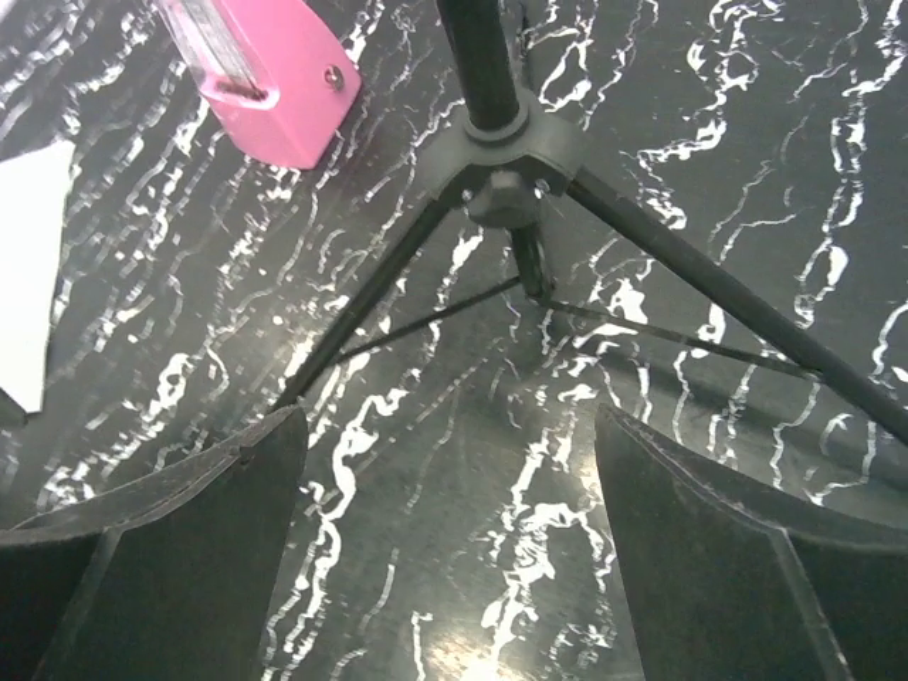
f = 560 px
Question: How far past the fingertips, in the pointing direction, is the tripod leg at (588, 190)?
Answer: 4.2 in

Question: Lateral offset direction of the tripod leg at (588, 190) relative to the TCP: left or right?
Answer: right

